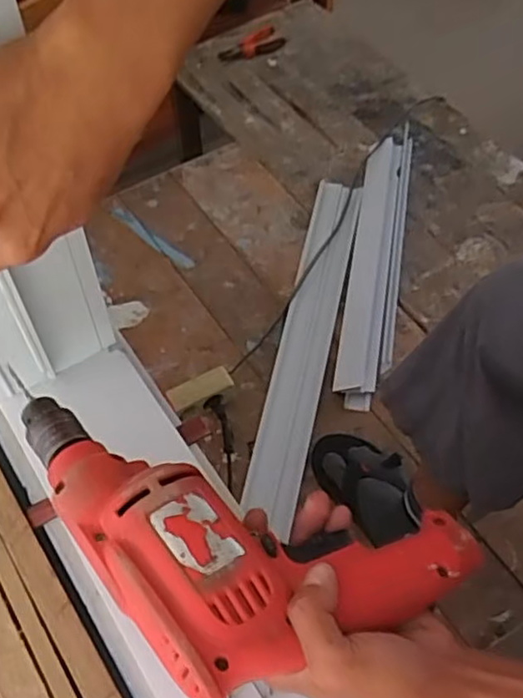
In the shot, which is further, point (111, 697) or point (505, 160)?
point (505, 160)

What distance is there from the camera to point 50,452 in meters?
0.373

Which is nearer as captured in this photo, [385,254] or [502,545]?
[502,545]

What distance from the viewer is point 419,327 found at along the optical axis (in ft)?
3.941

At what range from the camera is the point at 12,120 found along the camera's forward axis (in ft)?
1.004

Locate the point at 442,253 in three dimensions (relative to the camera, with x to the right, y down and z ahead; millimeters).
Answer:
(336, -168, 1328)

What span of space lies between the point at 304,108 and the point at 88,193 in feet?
4.498

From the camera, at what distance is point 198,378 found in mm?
1071

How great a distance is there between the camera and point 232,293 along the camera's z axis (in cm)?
124.8

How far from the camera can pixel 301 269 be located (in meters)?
1.285

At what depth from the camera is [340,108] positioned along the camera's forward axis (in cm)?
161.2

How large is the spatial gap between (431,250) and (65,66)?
110.5 cm

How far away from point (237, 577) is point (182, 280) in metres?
0.993

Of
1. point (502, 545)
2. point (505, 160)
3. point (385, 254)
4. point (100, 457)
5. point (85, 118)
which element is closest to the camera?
point (85, 118)

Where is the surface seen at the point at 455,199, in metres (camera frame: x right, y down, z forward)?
(0.379, -0.279, 1.418)

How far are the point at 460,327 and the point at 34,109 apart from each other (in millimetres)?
501

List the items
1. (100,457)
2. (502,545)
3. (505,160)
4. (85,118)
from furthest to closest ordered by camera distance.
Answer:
1. (505,160)
2. (502,545)
3. (100,457)
4. (85,118)

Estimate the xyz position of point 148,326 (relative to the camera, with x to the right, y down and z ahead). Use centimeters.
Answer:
(-20.4, -3.4, 119.9)

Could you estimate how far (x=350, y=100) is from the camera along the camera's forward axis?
5.320 ft

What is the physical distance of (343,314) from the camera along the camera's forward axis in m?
1.219

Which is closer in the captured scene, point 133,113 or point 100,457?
point 133,113

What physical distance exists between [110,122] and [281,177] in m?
1.167

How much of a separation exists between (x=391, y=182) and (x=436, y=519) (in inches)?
45.30
